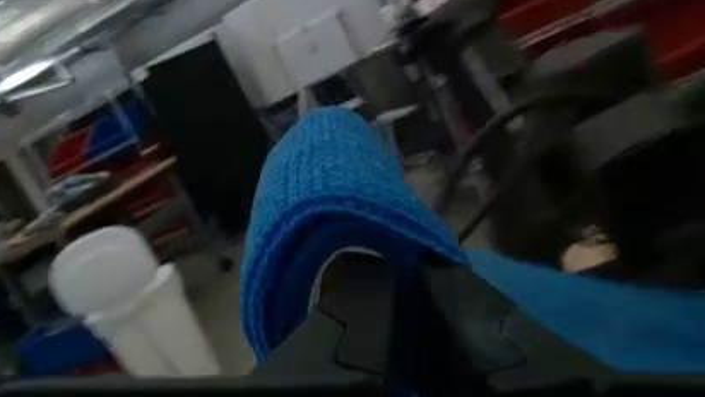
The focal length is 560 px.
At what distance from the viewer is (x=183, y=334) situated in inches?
106.46

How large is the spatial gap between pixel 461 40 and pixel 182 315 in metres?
2.543

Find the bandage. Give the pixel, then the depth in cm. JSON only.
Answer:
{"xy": [313, 213], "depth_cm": 9.1}

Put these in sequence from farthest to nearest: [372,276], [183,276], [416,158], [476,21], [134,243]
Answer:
[183,276], [416,158], [134,243], [476,21], [372,276]

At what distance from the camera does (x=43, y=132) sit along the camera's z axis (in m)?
5.452

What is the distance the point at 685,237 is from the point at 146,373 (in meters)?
2.815

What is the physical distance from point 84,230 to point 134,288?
108.3 cm

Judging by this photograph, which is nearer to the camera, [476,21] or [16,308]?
[476,21]

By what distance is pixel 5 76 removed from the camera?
17.868ft

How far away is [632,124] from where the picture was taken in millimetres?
247

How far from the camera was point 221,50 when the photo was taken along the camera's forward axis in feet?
15.699

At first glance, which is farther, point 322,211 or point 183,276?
point 183,276

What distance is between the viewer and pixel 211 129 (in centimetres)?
458.7

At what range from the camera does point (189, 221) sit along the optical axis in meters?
4.261

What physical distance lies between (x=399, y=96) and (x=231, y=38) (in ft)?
7.735

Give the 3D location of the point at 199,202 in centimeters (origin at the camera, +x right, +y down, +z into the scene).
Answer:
(-124.0, 3.2, 448.9)

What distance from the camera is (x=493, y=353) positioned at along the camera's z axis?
0.064 metres

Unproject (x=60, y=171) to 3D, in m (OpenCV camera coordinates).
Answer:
(-2.568, -0.234, 4.842)
